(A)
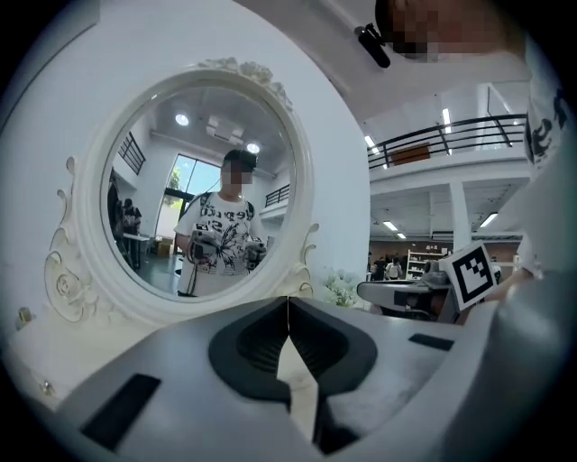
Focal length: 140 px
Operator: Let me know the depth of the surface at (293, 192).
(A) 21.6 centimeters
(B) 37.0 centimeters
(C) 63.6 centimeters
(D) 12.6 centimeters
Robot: (B) 37.0 centimeters
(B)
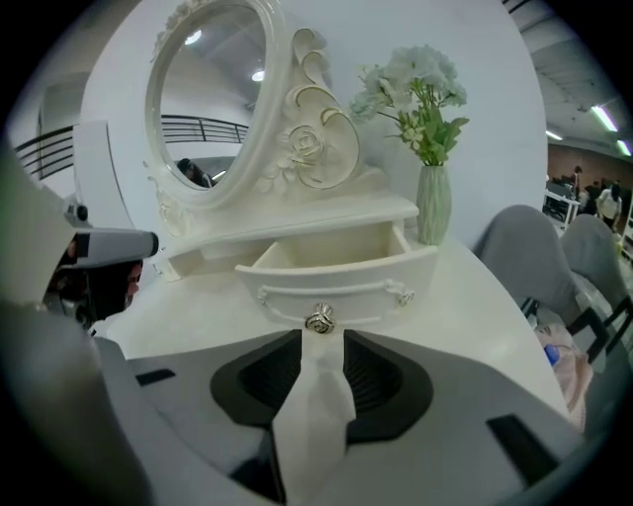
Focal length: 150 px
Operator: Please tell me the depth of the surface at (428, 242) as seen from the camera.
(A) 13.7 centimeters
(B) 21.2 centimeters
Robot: (B) 21.2 centimeters
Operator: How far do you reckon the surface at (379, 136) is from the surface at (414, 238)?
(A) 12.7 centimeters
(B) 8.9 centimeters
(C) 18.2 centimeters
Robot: (C) 18.2 centimeters
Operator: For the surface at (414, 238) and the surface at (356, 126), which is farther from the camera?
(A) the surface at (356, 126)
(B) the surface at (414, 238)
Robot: (B) the surface at (414, 238)
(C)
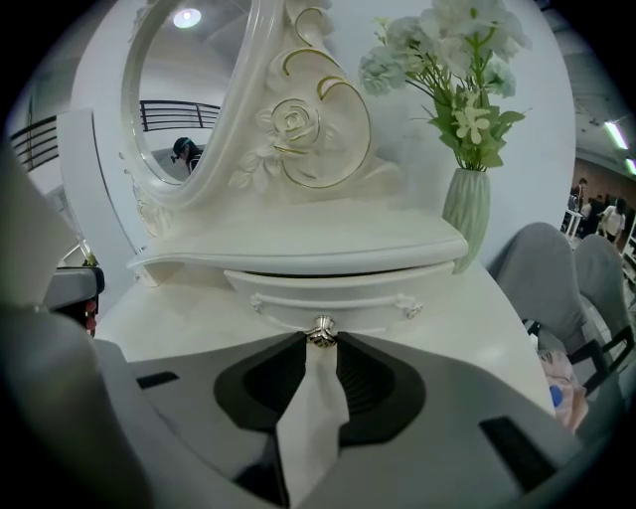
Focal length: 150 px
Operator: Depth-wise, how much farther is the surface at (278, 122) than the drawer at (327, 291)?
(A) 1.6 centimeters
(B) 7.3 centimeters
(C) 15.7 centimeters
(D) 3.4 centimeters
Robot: (D) 3.4 centimeters
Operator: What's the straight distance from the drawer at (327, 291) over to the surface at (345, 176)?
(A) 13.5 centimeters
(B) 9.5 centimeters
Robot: (A) 13.5 centimeters
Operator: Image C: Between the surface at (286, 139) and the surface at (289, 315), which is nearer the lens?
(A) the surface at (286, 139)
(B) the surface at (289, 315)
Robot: (B) the surface at (289, 315)
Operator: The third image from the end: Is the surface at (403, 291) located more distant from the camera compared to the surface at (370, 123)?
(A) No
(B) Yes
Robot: (A) No
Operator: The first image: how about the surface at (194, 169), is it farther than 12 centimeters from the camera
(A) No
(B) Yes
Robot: (B) Yes
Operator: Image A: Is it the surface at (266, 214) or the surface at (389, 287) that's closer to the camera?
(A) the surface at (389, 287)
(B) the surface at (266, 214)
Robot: (A) the surface at (389, 287)
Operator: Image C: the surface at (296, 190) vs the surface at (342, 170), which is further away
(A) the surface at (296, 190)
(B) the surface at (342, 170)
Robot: (A) the surface at (296, 190)
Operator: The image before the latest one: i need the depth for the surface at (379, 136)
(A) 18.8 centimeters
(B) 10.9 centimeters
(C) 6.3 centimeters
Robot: (A) 18.8 centimeters
